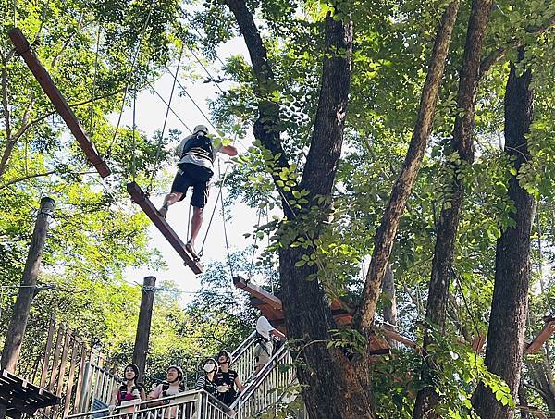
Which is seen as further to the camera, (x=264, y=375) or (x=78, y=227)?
(x=78, y=227)

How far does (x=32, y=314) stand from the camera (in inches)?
680

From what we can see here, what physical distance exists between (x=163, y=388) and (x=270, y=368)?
123cm

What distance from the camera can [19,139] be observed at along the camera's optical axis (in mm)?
13172

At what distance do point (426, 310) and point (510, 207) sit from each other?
1489mm

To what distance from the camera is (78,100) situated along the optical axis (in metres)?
12.5

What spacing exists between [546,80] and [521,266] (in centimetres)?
180

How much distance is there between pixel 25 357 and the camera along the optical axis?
17.4 metres

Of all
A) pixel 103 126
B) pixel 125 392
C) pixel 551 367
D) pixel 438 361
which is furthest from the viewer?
pixel 103 126

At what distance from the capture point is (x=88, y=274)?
14.3 metres

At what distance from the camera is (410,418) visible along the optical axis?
4645 millimetres

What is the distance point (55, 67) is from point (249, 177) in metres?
9.58

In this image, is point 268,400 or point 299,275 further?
point 268,400

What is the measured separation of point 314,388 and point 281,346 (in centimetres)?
353

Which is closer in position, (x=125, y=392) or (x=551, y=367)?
(x=125, y=392)

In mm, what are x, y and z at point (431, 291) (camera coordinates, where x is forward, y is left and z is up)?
(4539, -1175, -628)

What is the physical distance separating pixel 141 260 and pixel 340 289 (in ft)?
34.0

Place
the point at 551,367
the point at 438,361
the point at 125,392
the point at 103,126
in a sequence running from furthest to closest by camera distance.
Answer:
the point at 103,126, the point at 551,367, the point at 125,392, the point at 438,361

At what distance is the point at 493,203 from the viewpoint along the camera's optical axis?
18.2ft

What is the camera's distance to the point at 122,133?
42.4ft

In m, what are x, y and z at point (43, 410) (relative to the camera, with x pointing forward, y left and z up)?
(9.05, 3.55, -3.05)

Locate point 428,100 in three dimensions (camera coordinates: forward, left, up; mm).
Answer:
(4426, -1125, 812)

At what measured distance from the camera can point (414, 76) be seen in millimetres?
6320
